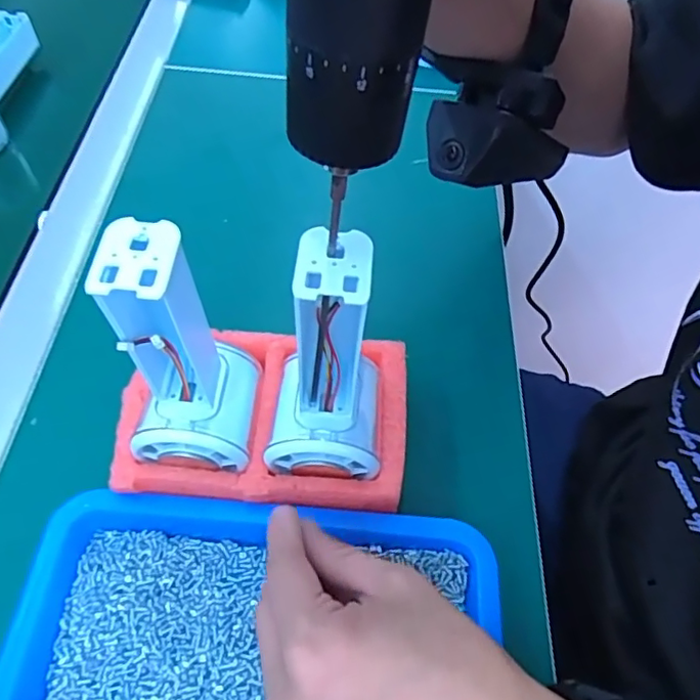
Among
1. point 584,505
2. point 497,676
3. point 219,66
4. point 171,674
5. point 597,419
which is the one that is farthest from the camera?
point 219,66

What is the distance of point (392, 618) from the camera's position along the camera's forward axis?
188 mm

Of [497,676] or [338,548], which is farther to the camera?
[338,548]

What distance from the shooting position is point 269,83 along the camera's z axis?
21.10 inches

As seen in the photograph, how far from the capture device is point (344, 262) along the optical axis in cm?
19.7

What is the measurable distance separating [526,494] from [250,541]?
156mm

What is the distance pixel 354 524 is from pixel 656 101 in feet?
0.833

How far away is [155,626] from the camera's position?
0.272 meters

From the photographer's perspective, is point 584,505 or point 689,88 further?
point 584,505

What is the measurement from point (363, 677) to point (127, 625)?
15.2cm

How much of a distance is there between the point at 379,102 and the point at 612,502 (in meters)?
0.324

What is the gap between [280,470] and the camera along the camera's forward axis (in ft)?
0.933

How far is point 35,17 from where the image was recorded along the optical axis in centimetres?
183.1

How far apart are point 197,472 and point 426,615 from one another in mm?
135

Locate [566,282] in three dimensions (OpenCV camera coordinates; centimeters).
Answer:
(28.9, -9.0, 77.0)

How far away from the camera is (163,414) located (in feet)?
0.873

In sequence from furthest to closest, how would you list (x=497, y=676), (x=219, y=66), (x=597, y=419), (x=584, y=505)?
1. (x=219, y=66)
2. (x=597, y=419)
3. (x=584, y=505)
4. (x=497, y=676)

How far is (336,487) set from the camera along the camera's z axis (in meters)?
0.279

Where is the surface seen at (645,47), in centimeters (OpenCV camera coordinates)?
(14.4, -14.8, 28.1)

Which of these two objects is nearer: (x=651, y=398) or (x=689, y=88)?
(x=689, y=88)

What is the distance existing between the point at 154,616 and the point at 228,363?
0.412 feet

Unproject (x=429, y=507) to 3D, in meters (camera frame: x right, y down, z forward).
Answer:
(0.044, 0.087, 0.320)

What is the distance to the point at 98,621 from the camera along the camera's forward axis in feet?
0.883
